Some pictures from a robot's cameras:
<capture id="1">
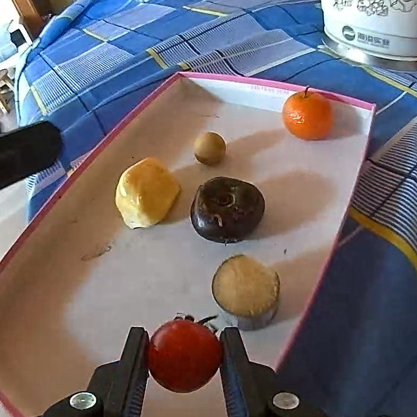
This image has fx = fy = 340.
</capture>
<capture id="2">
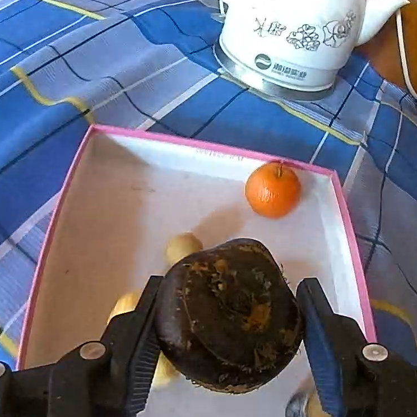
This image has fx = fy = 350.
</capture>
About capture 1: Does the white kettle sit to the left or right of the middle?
right
